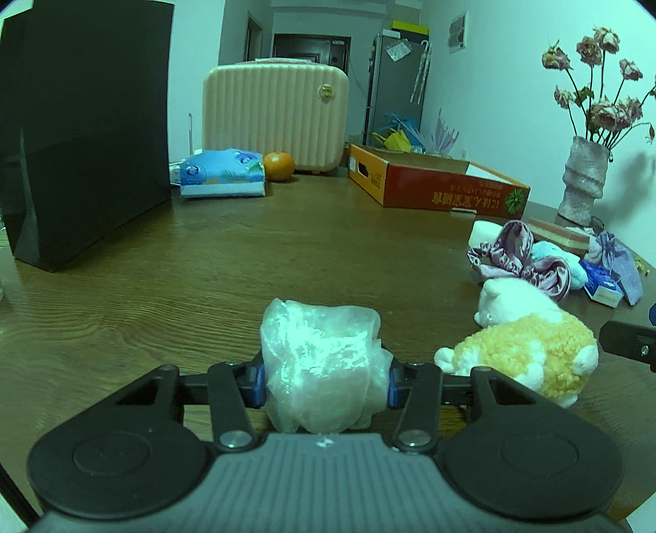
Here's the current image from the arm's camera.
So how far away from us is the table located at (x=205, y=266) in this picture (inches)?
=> about 10.7 inches
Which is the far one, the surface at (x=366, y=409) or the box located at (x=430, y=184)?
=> the box located at (x=430, y=184)
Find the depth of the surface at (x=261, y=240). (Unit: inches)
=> about 13.0 inches
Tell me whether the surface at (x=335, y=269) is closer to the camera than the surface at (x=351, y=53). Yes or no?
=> yes
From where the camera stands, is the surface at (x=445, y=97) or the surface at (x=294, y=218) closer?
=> the surface at (x=294, y=218)
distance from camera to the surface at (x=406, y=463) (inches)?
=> about 2.0 inches
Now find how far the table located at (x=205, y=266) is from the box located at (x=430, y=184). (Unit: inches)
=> about 14.4 inches
